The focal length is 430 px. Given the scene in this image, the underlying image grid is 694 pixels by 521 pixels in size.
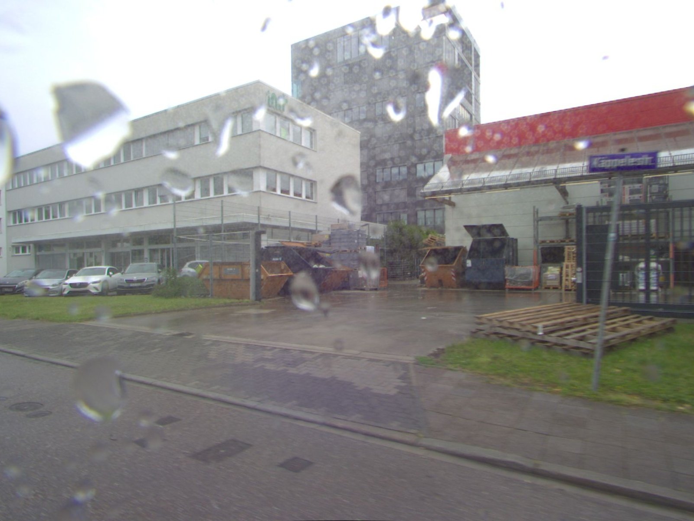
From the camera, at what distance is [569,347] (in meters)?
6.65

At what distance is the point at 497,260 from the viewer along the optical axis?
65.2 ft

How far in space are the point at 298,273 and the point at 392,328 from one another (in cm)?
957

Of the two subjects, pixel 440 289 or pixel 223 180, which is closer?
pixel 440 289

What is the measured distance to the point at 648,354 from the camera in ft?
20.7

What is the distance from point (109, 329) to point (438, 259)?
1765cm

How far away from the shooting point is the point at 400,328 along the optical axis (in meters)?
9.22

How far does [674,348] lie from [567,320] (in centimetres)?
147

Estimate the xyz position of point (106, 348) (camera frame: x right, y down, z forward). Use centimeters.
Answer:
(-477, 168, 836)

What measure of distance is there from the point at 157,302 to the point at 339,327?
8.35m

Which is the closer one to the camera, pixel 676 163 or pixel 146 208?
pixel 676 163

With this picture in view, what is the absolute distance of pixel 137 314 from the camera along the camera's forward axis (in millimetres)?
12488

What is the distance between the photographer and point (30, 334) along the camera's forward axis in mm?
10226

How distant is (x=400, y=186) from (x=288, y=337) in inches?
2316

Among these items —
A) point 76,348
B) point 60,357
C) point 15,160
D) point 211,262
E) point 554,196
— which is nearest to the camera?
point 60,357

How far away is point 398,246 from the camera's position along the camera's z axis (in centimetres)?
3528

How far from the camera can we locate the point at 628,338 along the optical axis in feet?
21.7

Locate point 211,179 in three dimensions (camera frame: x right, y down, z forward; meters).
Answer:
(-9.30, -5.30, 29.18)

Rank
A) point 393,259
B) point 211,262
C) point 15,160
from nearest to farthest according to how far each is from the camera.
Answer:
point 211,262 → point 393,259 → point 15,160

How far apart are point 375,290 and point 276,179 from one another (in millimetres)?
11261

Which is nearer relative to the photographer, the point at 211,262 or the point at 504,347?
the point at 504,347

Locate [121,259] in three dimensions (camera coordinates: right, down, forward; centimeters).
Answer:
(-1987, -9, 3719)

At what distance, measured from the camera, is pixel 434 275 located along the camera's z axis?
2177 centimetres
